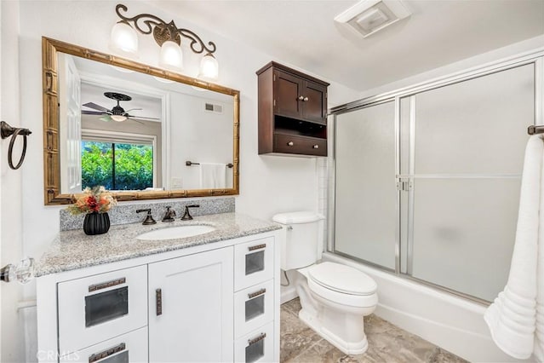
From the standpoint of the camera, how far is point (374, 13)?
139 centimetres

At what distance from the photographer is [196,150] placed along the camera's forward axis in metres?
1.56

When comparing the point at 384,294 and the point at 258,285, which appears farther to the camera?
the point at 384,294

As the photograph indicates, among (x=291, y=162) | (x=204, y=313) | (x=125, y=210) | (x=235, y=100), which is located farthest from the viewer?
(x=291, y=162)

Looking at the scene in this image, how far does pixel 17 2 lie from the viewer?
1.05m

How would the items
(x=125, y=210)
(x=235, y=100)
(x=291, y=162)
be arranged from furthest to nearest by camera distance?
(x=291, y=162) → (x=235, y=100) → (x=125, y=210)

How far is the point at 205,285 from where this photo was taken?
104 cm

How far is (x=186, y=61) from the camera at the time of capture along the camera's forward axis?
5.00 feet

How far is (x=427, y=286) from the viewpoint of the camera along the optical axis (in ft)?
5.47

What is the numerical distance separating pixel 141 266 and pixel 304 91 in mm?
1657

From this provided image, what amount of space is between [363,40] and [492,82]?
89 centimetres

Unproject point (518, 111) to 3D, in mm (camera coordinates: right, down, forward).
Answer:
(1512, -431, 1373)

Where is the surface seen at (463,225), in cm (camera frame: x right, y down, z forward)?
(135, 31, 158)

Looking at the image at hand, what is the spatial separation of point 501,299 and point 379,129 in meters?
1.40

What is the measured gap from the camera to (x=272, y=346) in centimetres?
130

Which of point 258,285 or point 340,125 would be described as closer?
point 258,285

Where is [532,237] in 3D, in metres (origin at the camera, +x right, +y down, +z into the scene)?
(1.07, 0.23, 0.92)

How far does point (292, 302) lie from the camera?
212cm

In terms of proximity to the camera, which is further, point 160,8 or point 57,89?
point 160,8

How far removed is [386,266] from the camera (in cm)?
196

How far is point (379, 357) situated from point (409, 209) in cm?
108

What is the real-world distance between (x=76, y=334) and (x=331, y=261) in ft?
6.46

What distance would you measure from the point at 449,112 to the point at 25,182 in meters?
2.58
